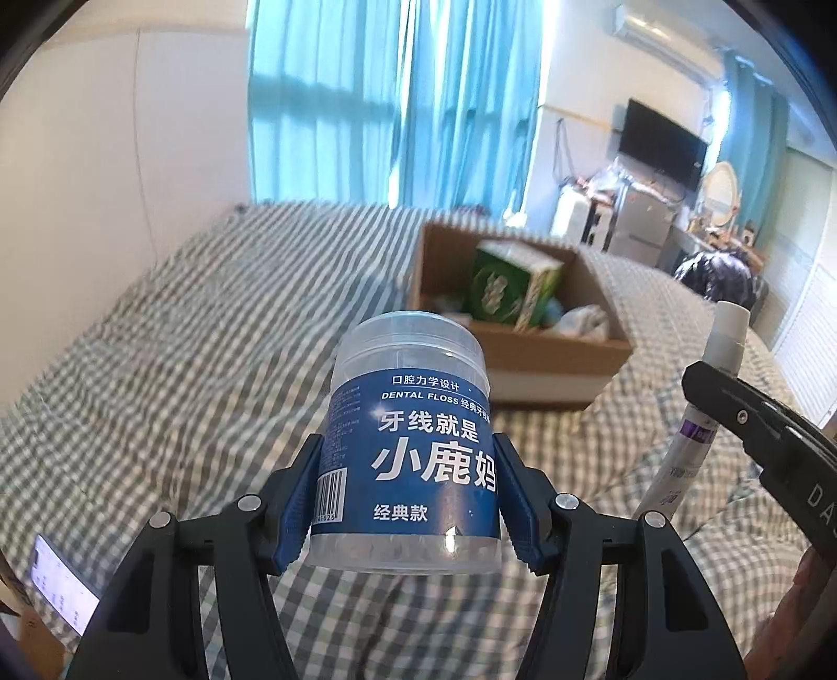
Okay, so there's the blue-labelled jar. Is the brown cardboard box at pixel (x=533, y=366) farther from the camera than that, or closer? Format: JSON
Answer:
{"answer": "farther"}
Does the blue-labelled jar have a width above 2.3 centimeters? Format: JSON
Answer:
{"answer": true}
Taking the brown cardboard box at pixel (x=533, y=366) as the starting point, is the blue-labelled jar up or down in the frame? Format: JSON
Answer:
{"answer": "down"}
